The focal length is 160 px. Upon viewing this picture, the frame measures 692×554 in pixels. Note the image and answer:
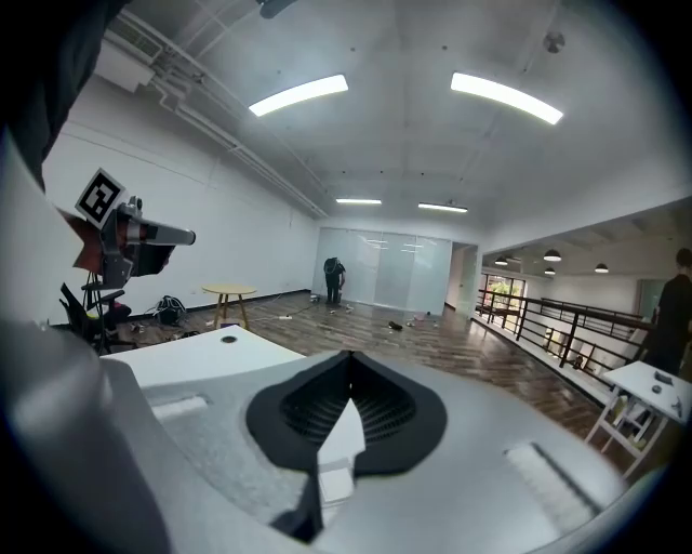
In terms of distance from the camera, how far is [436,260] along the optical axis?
429.8 centimetres

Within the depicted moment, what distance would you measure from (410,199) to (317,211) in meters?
2.721

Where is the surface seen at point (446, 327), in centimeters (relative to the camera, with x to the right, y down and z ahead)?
(205.6, 114.6, 323.2)

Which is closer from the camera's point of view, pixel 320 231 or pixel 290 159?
pixel 290 159

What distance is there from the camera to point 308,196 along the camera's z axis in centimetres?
423.0

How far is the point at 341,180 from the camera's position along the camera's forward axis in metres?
4.024

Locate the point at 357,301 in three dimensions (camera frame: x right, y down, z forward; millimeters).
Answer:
(157, 782, 4829)

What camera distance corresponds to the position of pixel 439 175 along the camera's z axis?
3211mm

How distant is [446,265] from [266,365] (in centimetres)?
480.4

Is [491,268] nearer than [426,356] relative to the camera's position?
No

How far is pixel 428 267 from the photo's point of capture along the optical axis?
435.1cm

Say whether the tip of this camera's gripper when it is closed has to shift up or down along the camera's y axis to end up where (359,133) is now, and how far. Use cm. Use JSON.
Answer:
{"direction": "up", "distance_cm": 260.1}

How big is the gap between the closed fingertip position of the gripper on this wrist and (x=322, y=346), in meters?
2.067

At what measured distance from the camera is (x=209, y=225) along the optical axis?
6.742ft

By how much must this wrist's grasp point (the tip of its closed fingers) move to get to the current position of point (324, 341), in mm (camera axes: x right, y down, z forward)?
(-360, 844, 2007)

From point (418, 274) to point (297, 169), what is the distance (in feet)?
13.740

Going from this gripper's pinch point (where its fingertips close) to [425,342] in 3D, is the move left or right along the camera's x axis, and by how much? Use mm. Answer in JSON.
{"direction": "right", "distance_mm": 1184}

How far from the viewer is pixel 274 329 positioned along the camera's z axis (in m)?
2.174

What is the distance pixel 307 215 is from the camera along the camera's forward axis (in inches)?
179.67

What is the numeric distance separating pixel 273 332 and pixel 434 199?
5002mm

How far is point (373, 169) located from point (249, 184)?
2745 mm

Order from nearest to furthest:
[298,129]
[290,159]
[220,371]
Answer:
1. [220,371]
2. [298,129]
3. [290,159]

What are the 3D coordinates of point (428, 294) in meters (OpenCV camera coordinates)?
(2.150, 0.556, 4.354)

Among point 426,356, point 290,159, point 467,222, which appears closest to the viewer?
point 426,356

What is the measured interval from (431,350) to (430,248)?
3.058 meters

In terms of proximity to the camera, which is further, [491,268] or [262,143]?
[491,268]

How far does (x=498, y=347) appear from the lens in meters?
2.161
